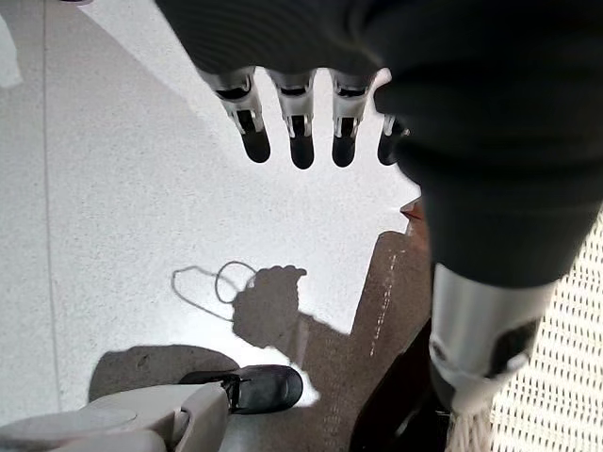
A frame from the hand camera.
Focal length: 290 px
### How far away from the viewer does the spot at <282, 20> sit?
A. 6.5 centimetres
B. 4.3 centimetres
A

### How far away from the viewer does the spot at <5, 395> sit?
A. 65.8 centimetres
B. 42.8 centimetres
B

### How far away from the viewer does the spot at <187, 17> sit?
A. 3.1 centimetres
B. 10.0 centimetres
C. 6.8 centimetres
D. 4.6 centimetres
C

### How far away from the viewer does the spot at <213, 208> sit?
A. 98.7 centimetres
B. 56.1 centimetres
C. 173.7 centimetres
B

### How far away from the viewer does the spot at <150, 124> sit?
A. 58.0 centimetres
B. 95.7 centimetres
A

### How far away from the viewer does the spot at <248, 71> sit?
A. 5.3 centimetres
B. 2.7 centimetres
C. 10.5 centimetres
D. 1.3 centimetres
C

